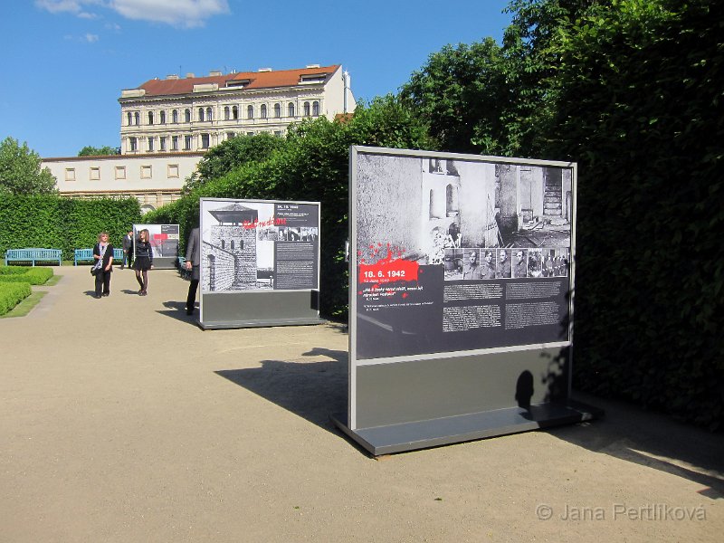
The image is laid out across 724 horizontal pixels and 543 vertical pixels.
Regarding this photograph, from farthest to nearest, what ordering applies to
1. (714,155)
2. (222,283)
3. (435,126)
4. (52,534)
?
(435,126), (222,283), (714,155), (52,534)

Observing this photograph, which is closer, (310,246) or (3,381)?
(3,381)

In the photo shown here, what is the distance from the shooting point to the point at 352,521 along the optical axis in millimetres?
3707

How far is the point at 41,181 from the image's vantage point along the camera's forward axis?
224 feet

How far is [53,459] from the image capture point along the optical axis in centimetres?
470

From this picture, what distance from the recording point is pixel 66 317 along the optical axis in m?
13.1

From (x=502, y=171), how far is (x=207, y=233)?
287 inches

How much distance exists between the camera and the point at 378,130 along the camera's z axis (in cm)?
1186

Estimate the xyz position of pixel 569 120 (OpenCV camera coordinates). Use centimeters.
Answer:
(219, -159, 672)

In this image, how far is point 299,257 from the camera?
1209 centimetres

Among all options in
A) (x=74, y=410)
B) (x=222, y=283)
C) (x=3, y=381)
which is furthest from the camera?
(x=222, y=283)

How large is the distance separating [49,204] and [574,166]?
39.6 metres

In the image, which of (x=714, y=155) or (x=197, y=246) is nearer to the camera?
(x=714, y=155)

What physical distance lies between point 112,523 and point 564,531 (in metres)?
2.57

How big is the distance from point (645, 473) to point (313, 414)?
9.35 feet

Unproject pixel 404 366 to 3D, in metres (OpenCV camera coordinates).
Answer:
(0.34, 0.77, 5.19)

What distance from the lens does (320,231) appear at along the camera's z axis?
12828mm

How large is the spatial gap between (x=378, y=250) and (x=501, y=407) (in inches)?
75.9

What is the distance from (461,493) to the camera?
411 centimetres

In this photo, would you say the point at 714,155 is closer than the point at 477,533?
No

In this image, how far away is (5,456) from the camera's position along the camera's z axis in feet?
15.6

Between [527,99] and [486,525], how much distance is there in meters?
19.4

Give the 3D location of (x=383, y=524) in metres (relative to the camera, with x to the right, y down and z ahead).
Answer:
(0.12, 1.45, 3.67)
